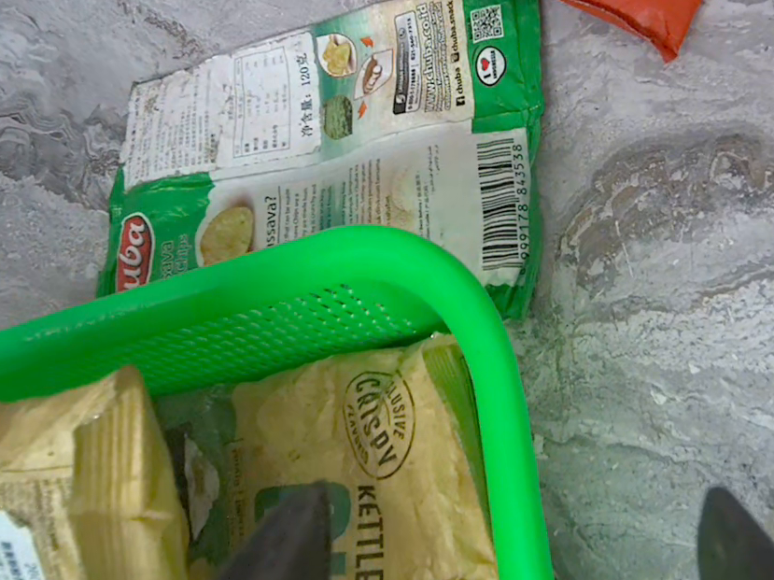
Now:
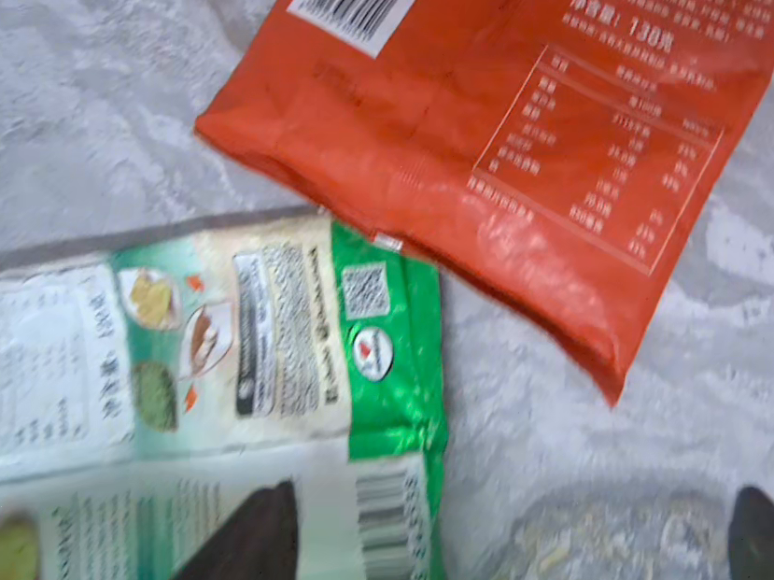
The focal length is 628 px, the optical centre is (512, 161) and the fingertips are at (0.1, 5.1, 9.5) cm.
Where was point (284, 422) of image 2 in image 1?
[426, 115]
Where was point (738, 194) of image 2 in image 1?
out of view
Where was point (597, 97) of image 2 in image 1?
out of view
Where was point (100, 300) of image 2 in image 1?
[303, 58]
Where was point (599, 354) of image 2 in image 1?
[657, 31]
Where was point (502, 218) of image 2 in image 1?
out of view
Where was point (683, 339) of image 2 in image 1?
[726, 30]
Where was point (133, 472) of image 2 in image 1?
[319, 170]
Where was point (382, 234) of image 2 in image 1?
out of view
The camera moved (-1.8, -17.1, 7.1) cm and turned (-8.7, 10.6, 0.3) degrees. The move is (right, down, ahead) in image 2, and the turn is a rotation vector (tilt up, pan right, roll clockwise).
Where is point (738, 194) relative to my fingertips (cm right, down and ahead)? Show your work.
Same point in image 1: out of view, so can't triangulate
Depth: about 24.3 cm
Right of the camera = (x - centre x) * depth / focal length = (738 - 512) * 24.3 / 628 = 8.7 cm
Down from the camera = (y - centre y) * depth / focal length = (194 - 161) * 24.3 / 628 = 1.3 cm
Offset = (right, down, depth) - fingertips = (8.7, 1.3, 24.3) - (0.1, 5.1, 9.5) = (8.6, -3.8, 14.8) cm
Would closing now pinch that exact spot? no
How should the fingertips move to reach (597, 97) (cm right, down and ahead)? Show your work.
Same point in image 1: out of view, so can't triangulate
Depth: about 24.0 cm
Right of the camera: about 3.2 cm
Down from the camera: about -2.3 cm
Offset = (right, down, depth) - fingertips = (3.2, -2.3, 24.0) - (0.1, 5.1, 9.5) = (3.1, -7.4, 14.5) cm
Would closing now pinch that exact spot? no
